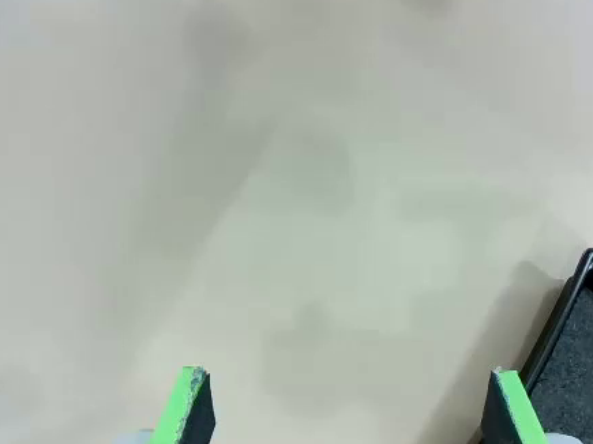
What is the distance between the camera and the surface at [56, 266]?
It's about 244 millimeters away.
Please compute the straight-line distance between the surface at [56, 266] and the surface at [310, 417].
I get 157 millimeters.
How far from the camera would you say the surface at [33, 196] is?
Depth: 248 millimeters.
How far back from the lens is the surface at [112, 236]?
Estimated at 249 millimeters.
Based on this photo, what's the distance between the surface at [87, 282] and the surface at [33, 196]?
Approximately 59 millimeters.
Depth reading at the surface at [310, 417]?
The camera is 242 millimeters from the surface at [310, 417].
